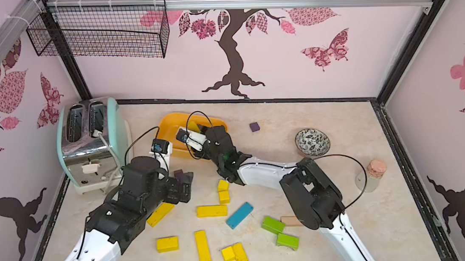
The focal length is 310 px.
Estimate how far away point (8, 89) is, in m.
0.810
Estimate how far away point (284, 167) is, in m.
0.684
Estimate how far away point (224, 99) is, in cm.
127.2
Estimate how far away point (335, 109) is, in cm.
120.8
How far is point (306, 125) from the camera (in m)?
1.166
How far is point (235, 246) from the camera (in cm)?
85.5
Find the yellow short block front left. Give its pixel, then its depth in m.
(172, 243), 0.857 m
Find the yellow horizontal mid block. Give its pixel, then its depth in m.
(202, 211), 0.932 m
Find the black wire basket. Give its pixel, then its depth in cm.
(142, 34), 83.8 cm
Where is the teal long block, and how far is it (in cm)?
(233, 221), 91.4 cm
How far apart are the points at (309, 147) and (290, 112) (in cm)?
18.6
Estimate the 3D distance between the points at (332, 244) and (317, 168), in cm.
16.4
